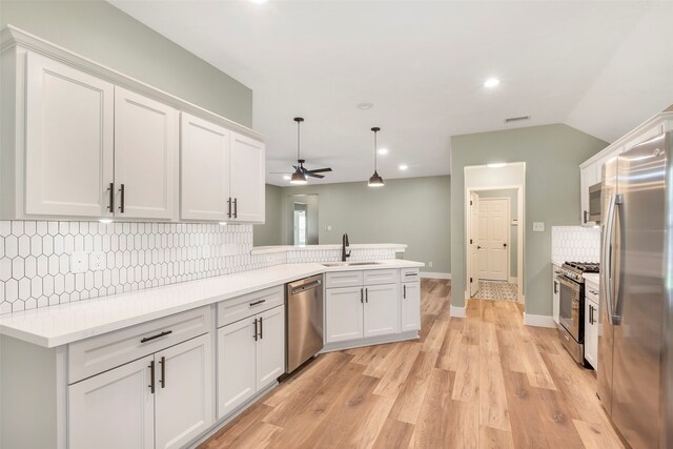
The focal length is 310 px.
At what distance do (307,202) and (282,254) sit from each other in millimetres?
6172

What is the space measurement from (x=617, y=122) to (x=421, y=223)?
498 cm

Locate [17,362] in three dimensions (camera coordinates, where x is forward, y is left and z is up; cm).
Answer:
(142, 146, -63)

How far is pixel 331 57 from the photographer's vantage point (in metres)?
2.62

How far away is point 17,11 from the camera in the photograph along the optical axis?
5.21ft

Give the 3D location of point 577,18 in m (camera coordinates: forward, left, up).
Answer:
(2.12, -1.65, 1.41)

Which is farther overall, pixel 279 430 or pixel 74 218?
pixel 279 430

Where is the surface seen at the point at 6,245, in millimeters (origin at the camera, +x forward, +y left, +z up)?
(1577, 1675, -107)

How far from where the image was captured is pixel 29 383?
4.47 feet

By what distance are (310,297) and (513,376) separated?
6.56 ft

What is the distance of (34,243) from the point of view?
1.68 m

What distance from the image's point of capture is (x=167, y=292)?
2105 mm

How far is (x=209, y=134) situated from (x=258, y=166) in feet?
1.91

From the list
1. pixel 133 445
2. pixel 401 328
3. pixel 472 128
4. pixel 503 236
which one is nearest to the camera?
pixel 133 445

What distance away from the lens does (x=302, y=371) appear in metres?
2.95

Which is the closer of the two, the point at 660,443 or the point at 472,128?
the point at 660,443

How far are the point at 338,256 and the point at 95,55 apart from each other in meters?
3.05

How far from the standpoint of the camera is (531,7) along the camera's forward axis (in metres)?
2.02

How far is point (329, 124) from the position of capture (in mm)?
4336

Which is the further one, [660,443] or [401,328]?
[401,328]

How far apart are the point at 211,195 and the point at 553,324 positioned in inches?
181

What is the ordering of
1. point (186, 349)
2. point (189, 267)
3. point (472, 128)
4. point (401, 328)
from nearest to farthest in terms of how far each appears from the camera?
point (186, 349) < point (189, 267) < point (401, 328) < point (472, 128)

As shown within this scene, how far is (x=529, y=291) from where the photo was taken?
171 inches
